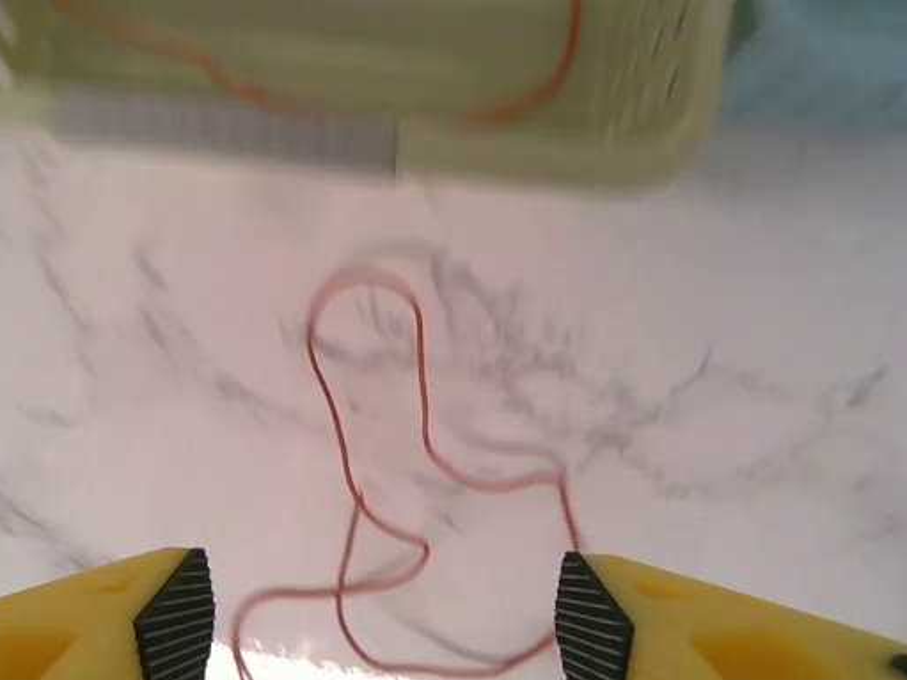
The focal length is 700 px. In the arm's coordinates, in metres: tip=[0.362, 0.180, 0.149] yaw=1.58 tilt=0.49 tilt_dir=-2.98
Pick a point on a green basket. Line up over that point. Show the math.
Green basket: at (407, 4)
Going straight down, the gripper lands at: (421, 437)
Offset right in the image: about -0.004 m
Offset up in the image: about 0.144 m
Image right, in the arm's axes = (cos(yaw), sin(yaw)) = (cos(1.58), sin(1.58)) = (-0.009, 1.000)
Image up, in the arm's axes = (-sin(yaw), cos(yaw)) = (-1.000, -0.009)
Move = offset right * image right + offset up * image up = -0.004 * (-0.009, 1.000) + 0.144 * (-1.000, -0.009) = (-0.144, -0.005) m
Target = tip + move = (0.362, 0.180) + (-0.144, -0.005) = (0.218, 0.175) m
Distance to move = sqrt((-0.144)^2 + (-0.005)^2) = 0.144 m
Lined up before the move (within 0.02 m)? 0.144 >= 0.02, so no
